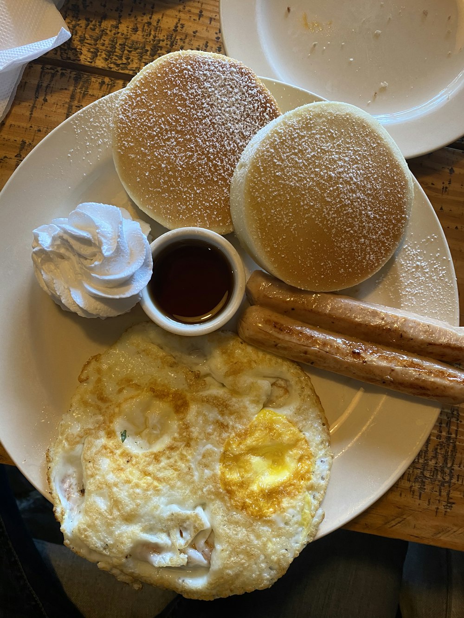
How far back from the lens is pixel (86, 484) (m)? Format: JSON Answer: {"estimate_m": 0.321}
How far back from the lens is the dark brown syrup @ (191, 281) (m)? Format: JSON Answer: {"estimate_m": 0.348}
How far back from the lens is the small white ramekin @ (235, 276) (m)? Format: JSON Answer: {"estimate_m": 0.332}
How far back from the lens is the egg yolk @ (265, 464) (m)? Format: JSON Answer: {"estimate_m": 0.342}
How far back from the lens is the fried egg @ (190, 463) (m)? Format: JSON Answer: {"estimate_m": 0.330}
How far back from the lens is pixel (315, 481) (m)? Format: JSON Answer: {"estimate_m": 0.335}
